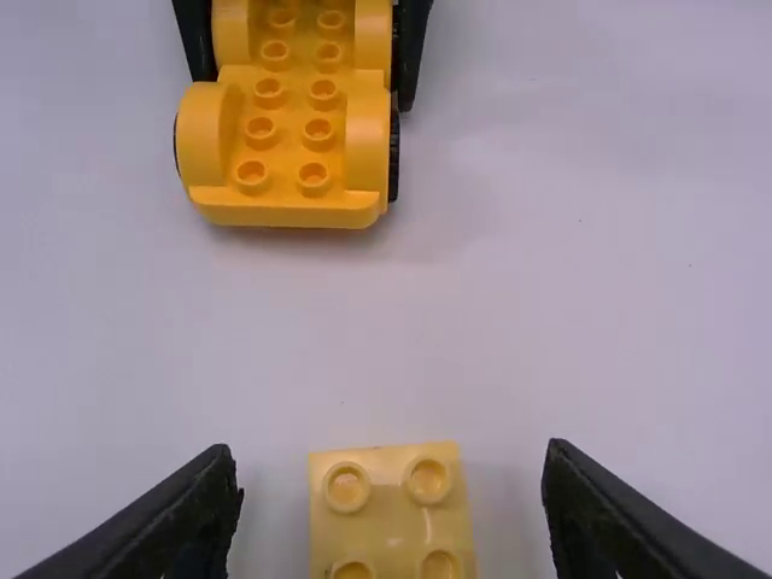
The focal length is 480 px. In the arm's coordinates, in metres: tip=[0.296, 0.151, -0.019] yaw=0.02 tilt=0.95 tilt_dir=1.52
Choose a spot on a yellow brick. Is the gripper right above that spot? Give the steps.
Yellow brick: pixel (392, 513)
Where the gripper would land: (389, 471)
Error right in the picture ≈ 0.001 m
Error up in the picture ≈ -0.008 m
Picture right, in the arm's axes = (cos(yaw), sin(yaw)) = (cos(0.02), sin(0.02)) = (1.000, 0.020)
Picture up, in the arm's axes = (-sin(yaw), cos(yaw)) = (-0.020, 1.000)
Move = error right × picture right + error up × picture up = 0.001 × (1.000, 0.020) + (-0.008) × (-0.020, 1.000) = (0.001, -0.008) m
New position = tip + move = (0.296, 0.151) + (0.001, -0.008) = (0.297, 0.143) m
Length of the move = √(0.001² + (-0.008)²) = 0.008 m
Lined up (within 0.02 m)? 0.008 < 0.02, so yes
